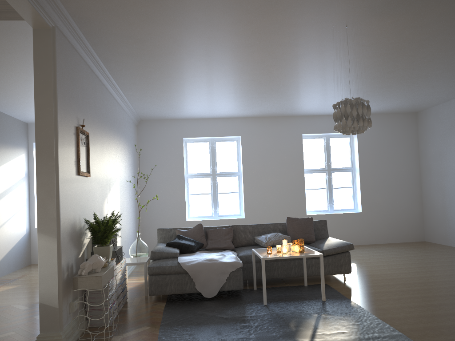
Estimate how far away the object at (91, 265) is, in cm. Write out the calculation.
Edges: (78, 275), (102, 257)
Real size ≈ 26.0 cm
Apparent size = √((102 - 78)² + (275 - 257)²) = 30 px
Focal length ≈ 390 px
Distance = focal length × real size / apparent size = 390 × 26.0 / 30 = 338.0 cm
